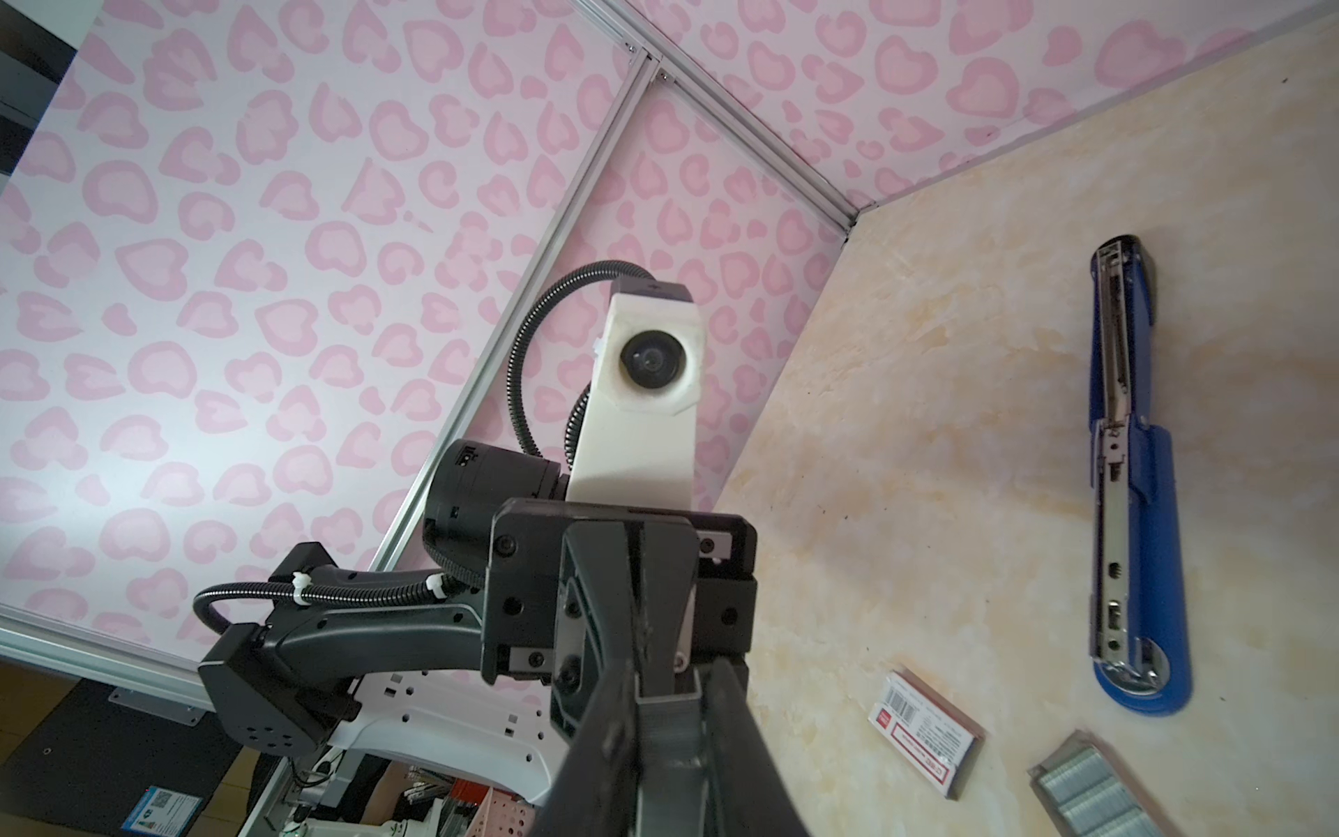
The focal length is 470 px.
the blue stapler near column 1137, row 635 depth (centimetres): 24
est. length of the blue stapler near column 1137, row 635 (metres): 0.29
